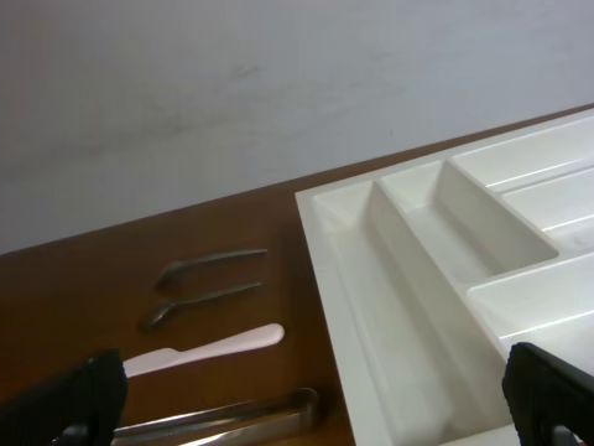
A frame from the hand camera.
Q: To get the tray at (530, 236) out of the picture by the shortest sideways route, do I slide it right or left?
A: right
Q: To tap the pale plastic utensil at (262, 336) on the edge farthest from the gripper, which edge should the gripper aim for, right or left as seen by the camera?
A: left
